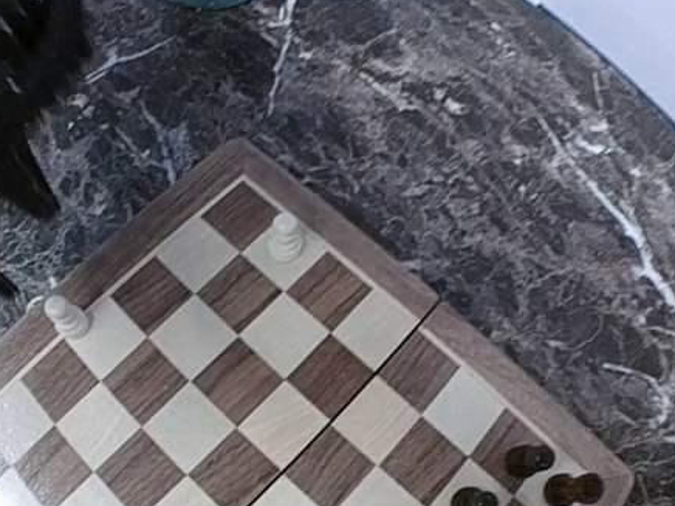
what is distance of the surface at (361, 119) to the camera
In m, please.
The camera is 0.337 m from the surface at (361, 119).
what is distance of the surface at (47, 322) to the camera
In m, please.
The camera is 0.231 m from the surface at (47, 322).
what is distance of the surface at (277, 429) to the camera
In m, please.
The camera is 0.222 m from the surface at (277, 429).
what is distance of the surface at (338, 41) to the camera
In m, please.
The camera is 0.370 m from the surface at (338, 41).
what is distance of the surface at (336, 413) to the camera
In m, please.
The camera is 0.228 m from the surface at (336, 413).
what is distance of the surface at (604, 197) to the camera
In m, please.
The camera is 0.334 m from the surface at (604, 197).
